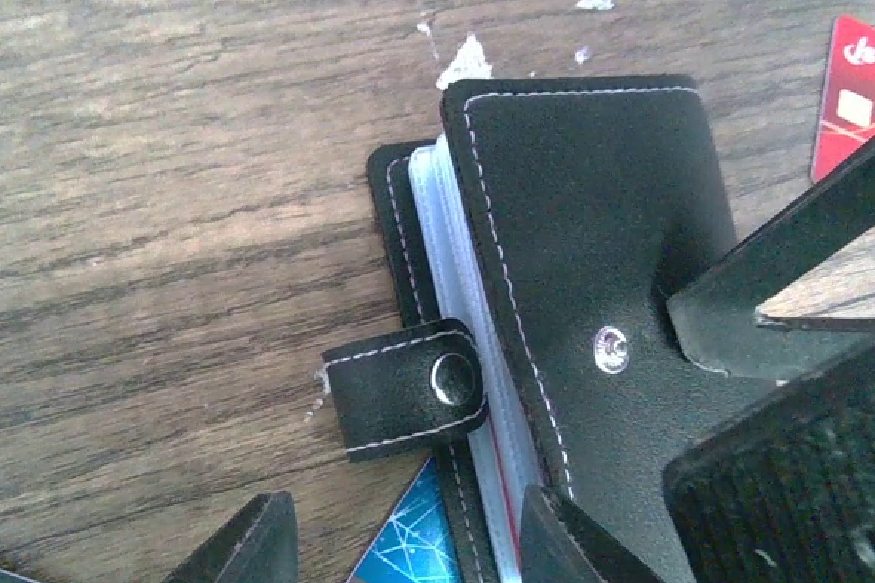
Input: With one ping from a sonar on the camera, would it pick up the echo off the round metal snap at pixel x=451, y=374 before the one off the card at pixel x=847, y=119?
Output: yes
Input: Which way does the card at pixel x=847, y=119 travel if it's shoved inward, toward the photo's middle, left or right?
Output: left
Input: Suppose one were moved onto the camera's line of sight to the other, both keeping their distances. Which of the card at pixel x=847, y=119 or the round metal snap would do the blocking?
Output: the round metal snap
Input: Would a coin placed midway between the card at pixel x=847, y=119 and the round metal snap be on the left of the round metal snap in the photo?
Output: no
